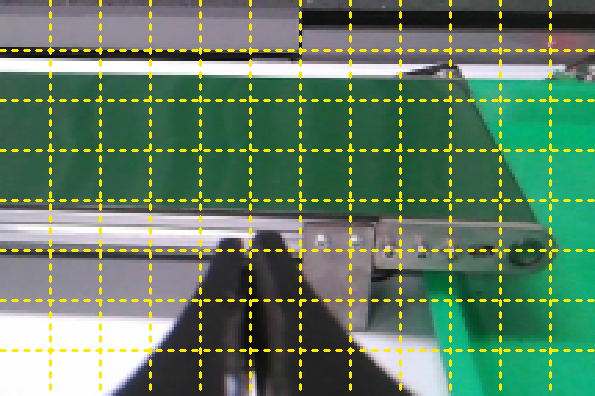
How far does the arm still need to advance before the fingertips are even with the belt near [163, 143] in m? 0.227 meters
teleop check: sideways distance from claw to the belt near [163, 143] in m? left by 0.052 meters
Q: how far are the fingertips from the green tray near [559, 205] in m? 0.357 meters
